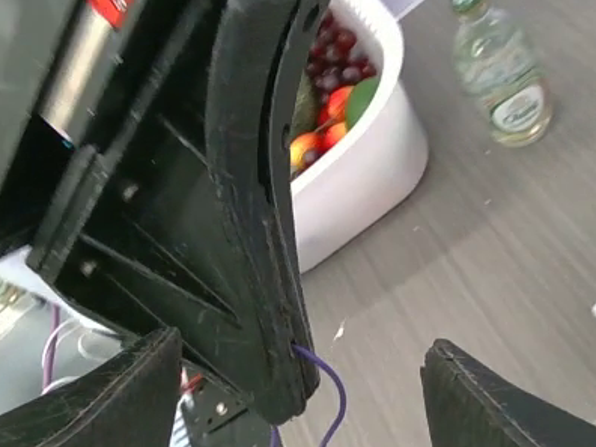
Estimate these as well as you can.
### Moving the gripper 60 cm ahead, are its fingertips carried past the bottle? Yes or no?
yes

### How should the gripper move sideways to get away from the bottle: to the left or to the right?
left

